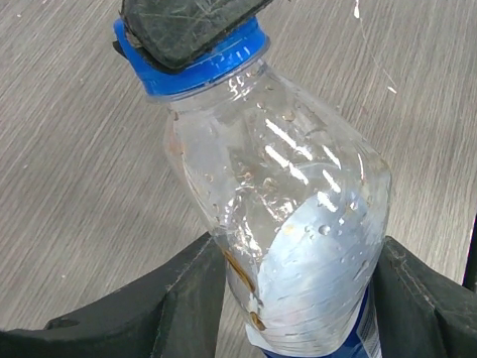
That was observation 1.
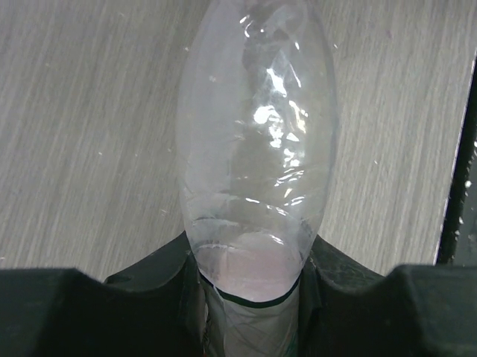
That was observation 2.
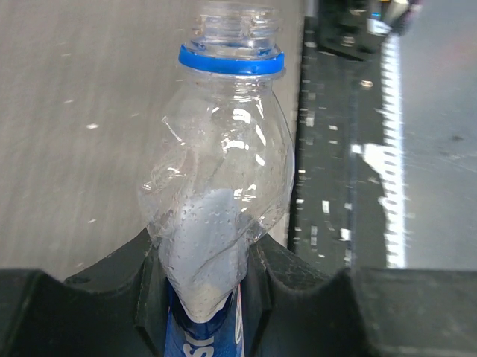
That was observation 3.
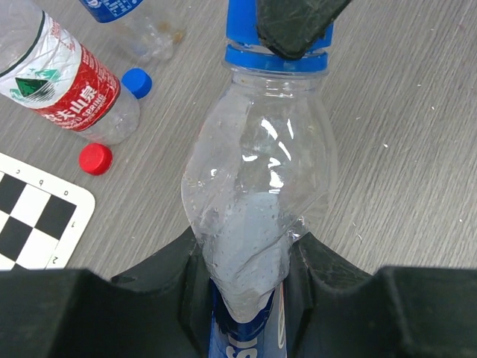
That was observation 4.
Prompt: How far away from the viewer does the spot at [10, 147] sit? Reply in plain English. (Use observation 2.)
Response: Along the camera's viewing axis, the spot at [10, 147] is 9.3 inches out.

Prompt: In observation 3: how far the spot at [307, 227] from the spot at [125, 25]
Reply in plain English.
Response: Measured point to point, the spot at [307, 227] and the spot at [125, 25] are 10.3 inches apart.

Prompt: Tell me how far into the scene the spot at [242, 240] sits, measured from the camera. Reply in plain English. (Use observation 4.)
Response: The distance from the camera to the spot at [242, 240] is 3.6 inches.

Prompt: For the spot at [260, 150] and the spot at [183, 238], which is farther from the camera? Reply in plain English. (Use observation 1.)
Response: Depth comparison of the spot at [260, 150] and the spot at [183, 238]: the farther is the spot at [183, 238].

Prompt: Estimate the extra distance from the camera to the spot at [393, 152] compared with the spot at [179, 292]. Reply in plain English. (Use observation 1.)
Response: The depth gap between the spot at [179, 292] and the farther spot at [393, 152] is 9.4 inches.

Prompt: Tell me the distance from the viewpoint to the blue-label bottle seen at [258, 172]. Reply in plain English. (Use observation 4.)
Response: The blue-label bottle seen at [258, 172] has a depth from the camera of 3.5 inches.

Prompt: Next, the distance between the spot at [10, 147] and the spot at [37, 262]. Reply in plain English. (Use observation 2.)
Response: The distance separating the spot at [10, 147] and the spot at [37, 262] is roughly 3.3 inches.

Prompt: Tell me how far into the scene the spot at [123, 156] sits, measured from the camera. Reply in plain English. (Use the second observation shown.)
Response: The spot at [123, 156] appears at a camera distance of 9.2 inches.

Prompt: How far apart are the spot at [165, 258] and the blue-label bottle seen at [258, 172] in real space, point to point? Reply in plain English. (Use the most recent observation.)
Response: A straight line from the spot at [165, 258] to the blue-label bottle seen at [258, 172] would be 1.4 inches long.

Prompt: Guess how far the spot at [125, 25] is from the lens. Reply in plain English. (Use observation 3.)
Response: The spot at [125, 25] lies at roughly 11.7 inches from the camera.

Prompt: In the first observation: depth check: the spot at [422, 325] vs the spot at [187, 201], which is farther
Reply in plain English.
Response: Of the spot at [422, 325] and the spot at [187, 201], the one farther from the camera is the spot at [187, 201].

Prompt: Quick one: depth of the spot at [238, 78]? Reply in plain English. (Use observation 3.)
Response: The distance between the lens and the spot at [238, 78] is 3.4 inches.

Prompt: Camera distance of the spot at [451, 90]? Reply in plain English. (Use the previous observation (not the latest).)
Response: The camera is separated from the spot at [451, 90] by 17.4 inches.

